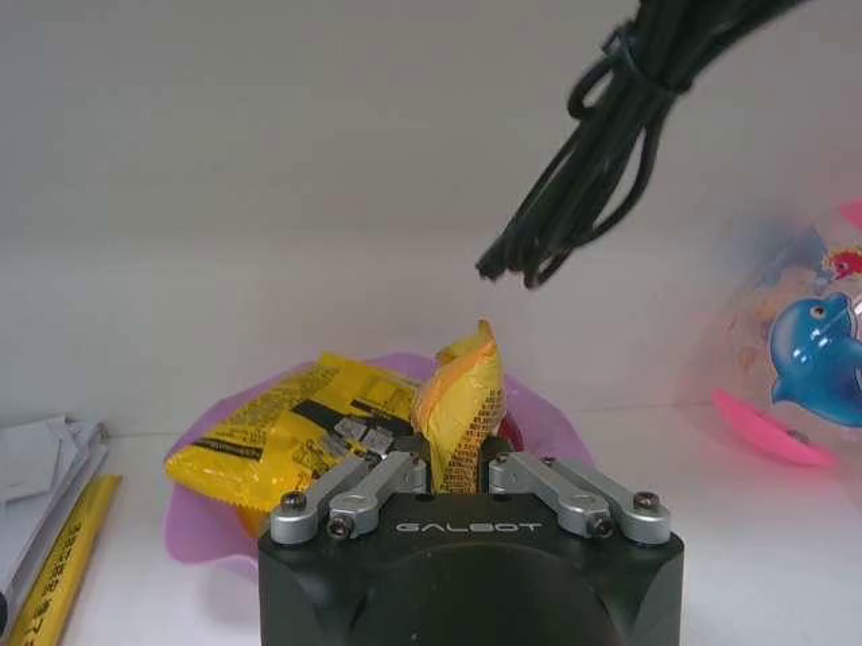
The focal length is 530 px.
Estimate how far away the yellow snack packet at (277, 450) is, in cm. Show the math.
True size ≈ 12.6 cm
Edge pixels: (205, 495), (399, 376)
Size in pixels = √((399 - 205)² + (495 - 376)²) = 228 px
Distance = focal length × true size / size in pixels = 530 × 12.6 / 228 = 29.3 cm
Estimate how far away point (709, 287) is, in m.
0.400
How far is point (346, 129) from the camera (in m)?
0.329
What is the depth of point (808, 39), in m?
0.343
